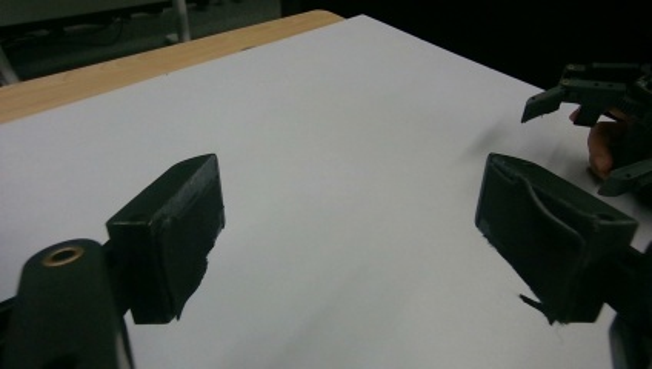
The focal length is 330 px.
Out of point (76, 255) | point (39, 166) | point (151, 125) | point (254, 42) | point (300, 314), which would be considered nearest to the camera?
point (76, 255)

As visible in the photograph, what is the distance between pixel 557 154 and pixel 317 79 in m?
0.309

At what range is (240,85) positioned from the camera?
1.306ft

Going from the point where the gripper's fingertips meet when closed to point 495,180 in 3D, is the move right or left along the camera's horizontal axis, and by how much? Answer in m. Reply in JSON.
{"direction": "right", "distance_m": 0.037}

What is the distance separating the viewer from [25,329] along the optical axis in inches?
1.93

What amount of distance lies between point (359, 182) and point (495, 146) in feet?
0.605

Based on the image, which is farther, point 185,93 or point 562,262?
point 185,93

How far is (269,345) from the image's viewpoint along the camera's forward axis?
205 mm

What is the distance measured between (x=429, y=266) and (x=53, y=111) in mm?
372

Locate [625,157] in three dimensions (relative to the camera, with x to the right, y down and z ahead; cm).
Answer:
(28.8, -2.6, 31.9)

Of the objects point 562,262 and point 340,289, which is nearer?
point 562,262

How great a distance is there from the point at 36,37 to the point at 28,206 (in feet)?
6.474

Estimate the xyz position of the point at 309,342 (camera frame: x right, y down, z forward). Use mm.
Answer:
(-10, 99, 210)

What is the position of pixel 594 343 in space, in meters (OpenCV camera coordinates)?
(0.192, 0.114, 0.238)

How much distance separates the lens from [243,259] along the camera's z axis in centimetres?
24.3

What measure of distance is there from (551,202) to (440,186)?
0.876 feet

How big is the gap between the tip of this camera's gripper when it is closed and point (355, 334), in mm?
143

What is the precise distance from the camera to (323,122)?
0.377 m

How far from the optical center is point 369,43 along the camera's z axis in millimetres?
546

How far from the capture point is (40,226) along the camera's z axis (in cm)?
23.4

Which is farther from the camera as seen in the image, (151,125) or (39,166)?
(151,125)

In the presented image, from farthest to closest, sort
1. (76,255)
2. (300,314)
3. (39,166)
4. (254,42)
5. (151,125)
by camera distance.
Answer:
(254,42), (151,125), (39,166), (300,314), (76,255)

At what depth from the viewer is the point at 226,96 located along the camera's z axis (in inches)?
14.91

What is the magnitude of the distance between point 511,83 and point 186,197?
56.8cm

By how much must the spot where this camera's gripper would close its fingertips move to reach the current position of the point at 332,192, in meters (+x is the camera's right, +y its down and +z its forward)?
(-0.004, 0.005, 0.193)

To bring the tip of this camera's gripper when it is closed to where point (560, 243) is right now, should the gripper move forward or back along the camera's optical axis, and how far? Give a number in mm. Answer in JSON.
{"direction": "back", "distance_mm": 40}

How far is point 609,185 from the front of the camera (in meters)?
0.254
